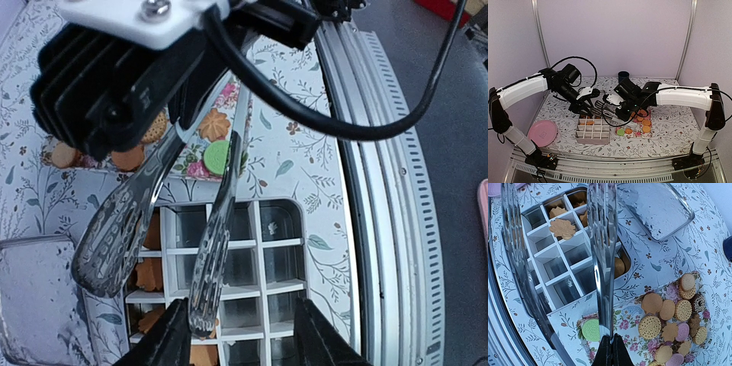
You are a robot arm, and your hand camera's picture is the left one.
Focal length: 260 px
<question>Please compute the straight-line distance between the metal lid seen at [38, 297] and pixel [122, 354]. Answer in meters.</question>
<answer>My estimate is 0.138 meters.</answer>
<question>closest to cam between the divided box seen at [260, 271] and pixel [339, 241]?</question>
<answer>Looks like the divided box seen at [260, 271].</answer>
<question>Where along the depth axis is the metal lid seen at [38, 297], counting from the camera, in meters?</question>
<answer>That's 0.248 meters.</answer>
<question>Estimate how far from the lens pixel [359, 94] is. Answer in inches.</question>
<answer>The depth is 14.0 inches.</answer>
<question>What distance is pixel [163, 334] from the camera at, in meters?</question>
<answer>Somewhere near 0.066 meters.</answer>
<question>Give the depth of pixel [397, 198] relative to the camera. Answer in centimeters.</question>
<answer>31.0 centimeters, roughly.</answer>
